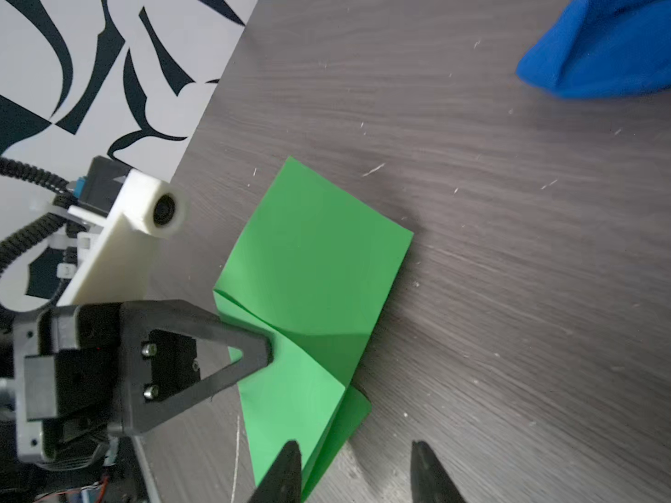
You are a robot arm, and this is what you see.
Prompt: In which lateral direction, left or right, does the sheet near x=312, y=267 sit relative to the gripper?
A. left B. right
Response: A

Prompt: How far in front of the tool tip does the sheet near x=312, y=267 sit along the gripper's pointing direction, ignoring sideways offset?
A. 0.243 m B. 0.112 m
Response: B

